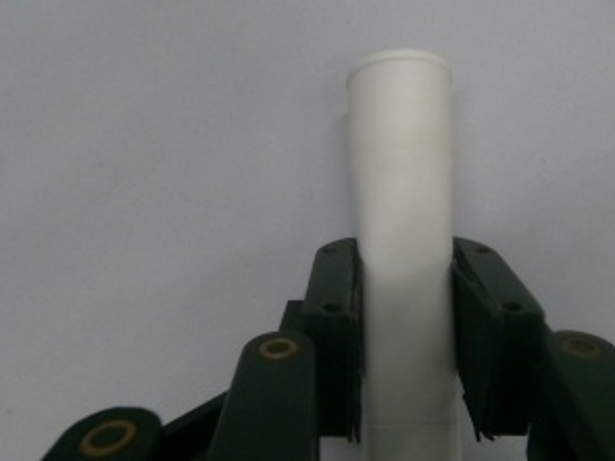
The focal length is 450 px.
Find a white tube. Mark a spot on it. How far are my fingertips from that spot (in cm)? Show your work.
Where the fingertips would meet: pixel (395, 276), depth ≈ 11.2 cm
White tube: pixel (403, 259), depth ≈ 8.1 cm
Ahead = object depth − fingertip depth = 8.1 − 11.2 = -3.1 cm
Right of the fingertips ≈ -0.2 cm
Down from the fingertips ≈ -0.5 cm
Straight-line distance = √(ahead² + right² + down²) = √((-3.1)² + (-0.2)² + (-0.5)²) = 3.1 cm
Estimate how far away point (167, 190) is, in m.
0.12
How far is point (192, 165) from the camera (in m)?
0.12
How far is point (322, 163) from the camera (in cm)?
11.7
